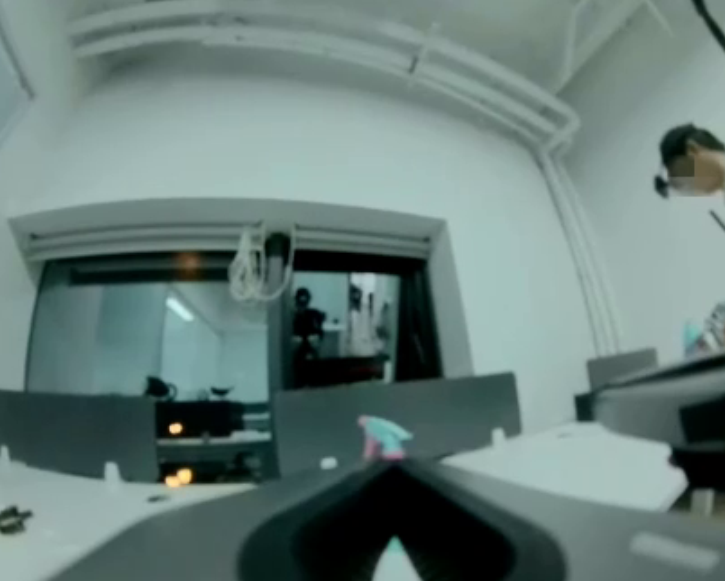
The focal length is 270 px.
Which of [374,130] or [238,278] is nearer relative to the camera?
[238,278]

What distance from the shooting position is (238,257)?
1101 millimetres

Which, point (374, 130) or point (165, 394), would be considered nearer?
point (165, 394)

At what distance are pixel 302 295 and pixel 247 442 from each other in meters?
0.835

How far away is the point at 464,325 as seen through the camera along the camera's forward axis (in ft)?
3.649

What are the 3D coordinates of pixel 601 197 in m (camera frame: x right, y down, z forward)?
(1.785, -0.774, 1.597)

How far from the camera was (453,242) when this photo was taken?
125.7cm

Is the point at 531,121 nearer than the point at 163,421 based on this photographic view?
No

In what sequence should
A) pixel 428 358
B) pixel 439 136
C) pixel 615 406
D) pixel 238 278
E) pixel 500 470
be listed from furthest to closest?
1. pixel 439 136
2. pixel 428 358
3. pixel 238 278
4. pixel 500 470
5. pixel 615 406

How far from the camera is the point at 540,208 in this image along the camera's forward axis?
1.661 metres

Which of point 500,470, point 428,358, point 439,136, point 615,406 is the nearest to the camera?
point 615,406

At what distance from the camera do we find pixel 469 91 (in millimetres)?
1551

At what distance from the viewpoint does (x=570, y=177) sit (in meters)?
1.869

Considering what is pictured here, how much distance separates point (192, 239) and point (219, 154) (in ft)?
1.303

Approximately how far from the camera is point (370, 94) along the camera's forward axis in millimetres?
1605

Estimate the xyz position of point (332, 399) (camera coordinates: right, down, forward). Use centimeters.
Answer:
(-8.6, 30.0, 71.0)

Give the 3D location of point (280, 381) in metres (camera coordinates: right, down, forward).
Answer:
(-0.339, 0.363, 1.045)

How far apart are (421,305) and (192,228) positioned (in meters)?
1.170

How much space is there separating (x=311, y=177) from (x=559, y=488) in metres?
1.347

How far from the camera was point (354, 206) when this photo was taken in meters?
1.183

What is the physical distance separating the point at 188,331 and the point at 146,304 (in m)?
0.307

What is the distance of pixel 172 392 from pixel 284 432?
0.962m

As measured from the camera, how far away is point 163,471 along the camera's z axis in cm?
101.5
